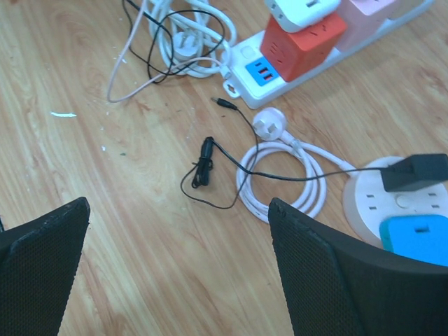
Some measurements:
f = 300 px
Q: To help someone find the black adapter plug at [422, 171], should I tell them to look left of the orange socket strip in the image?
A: No.
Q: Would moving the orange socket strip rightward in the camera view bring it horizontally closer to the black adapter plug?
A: Yes.
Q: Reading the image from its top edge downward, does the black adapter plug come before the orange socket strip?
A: No.
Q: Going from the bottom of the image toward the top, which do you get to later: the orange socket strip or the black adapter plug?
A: The orange socket strip.
